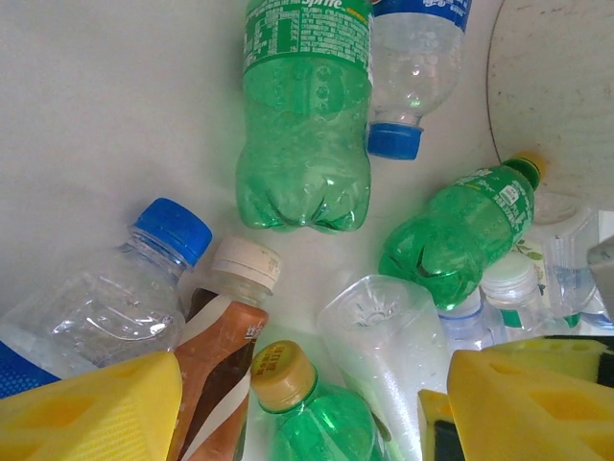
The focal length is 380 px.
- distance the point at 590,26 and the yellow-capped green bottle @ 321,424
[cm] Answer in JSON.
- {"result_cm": 29.4}
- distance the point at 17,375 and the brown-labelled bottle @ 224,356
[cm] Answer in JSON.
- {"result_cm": 7.0}
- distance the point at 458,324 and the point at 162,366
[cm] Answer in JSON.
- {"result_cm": 21.9}
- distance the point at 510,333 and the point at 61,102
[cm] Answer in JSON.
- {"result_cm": 32.7}
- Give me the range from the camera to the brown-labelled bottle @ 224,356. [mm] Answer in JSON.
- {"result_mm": 157}
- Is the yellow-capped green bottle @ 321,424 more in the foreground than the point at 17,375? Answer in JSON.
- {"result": false}
